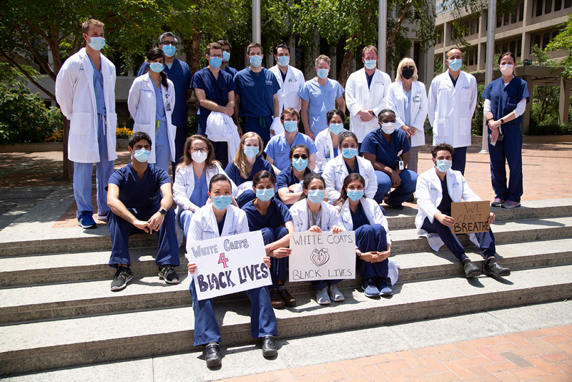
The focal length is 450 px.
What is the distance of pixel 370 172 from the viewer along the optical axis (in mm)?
5836

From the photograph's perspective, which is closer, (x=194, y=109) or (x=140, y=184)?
(x=140, y=184)

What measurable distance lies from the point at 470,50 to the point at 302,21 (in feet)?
136

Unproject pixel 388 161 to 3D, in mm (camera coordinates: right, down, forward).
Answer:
(1532, -443, 6707)

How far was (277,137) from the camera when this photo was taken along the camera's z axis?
634cm

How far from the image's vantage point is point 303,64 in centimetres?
2766

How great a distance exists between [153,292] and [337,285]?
2010mm

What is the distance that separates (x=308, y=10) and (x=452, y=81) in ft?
48.4

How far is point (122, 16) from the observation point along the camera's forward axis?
30.7ft

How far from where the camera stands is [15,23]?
9242mm

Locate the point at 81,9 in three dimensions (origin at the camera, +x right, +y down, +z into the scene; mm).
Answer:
(-3823, -3395, 8414)

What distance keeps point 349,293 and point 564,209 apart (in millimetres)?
4414

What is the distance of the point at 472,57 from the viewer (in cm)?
5519

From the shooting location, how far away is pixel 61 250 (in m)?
5.32

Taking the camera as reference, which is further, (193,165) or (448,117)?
(448,117)

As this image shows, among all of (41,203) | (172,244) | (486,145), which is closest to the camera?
(172,244)

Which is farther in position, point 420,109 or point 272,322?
point 420,109

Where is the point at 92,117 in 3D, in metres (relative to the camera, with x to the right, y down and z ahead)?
(-2.50, -0.95, 5.81)

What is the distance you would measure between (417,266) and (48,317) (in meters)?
4.01

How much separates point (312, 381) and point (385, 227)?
6.65 feet

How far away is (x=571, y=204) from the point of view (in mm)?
7312

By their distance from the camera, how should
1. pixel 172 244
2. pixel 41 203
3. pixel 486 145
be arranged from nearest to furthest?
pixel 172 244 → pixel 41 203 → pixel 486 145

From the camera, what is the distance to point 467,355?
13.1 feet
